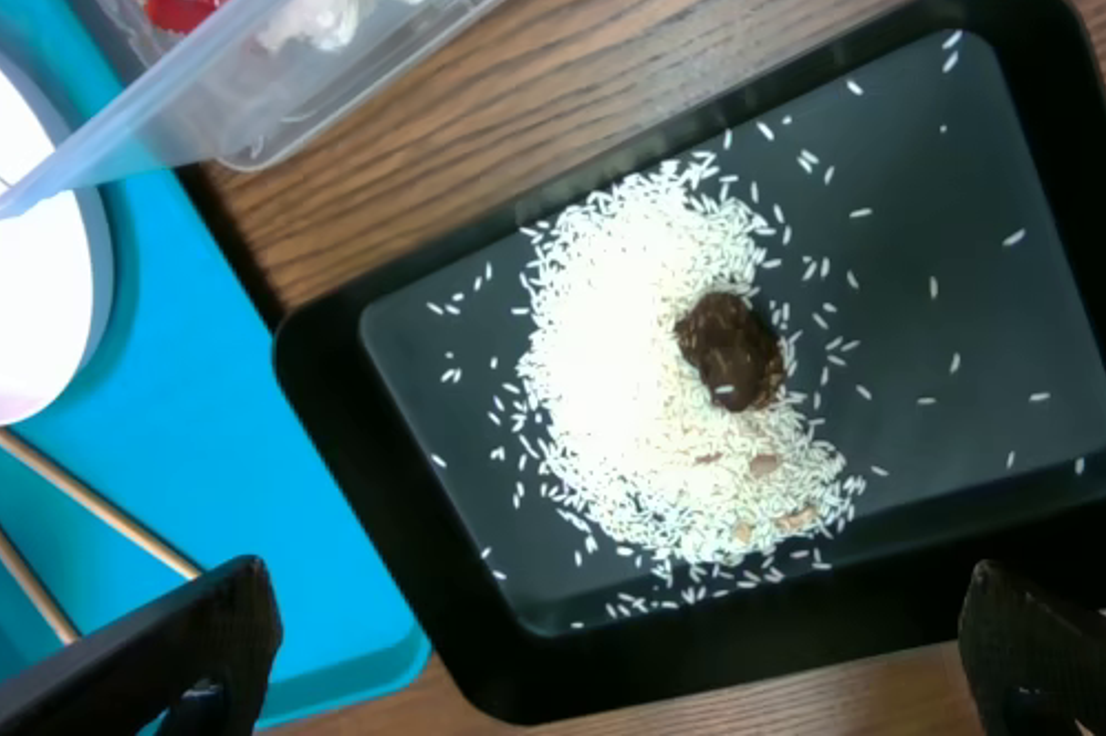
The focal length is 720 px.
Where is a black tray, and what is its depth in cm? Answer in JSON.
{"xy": [972, 149], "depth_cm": 21.8}
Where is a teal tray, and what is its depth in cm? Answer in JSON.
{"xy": [171, 427], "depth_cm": 33.0}
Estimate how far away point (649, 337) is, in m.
0.26
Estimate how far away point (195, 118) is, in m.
0.20
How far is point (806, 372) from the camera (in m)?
0.25
